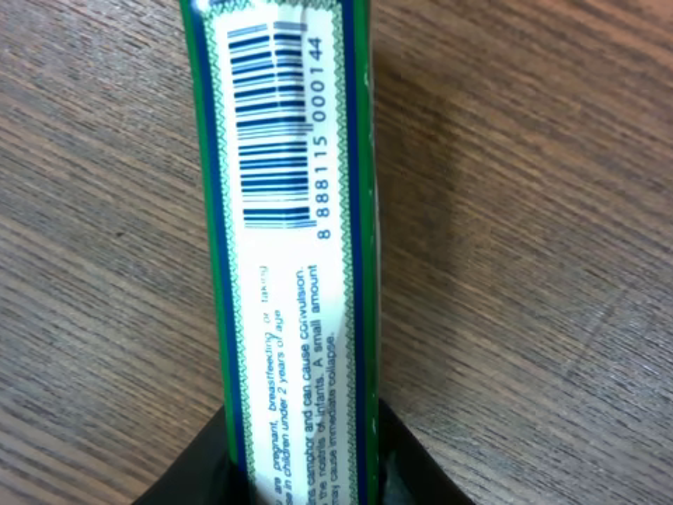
From the lens, the spot at (59, 394) is about 0.10 m away.
The distance from the camera to the spot at (6, 344) is 0.10 m.
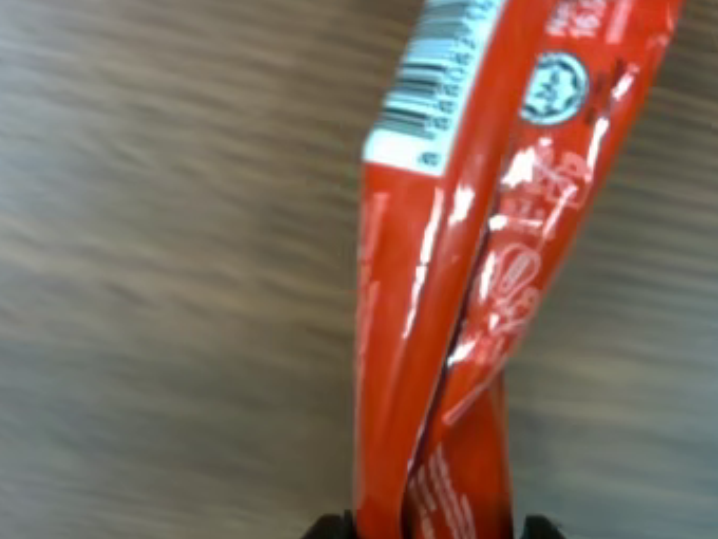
From the lens, the spot at (507, 134) is about 0.07 m away.
The distance from the camera to the spot at (286, 83) is 0.10 m.
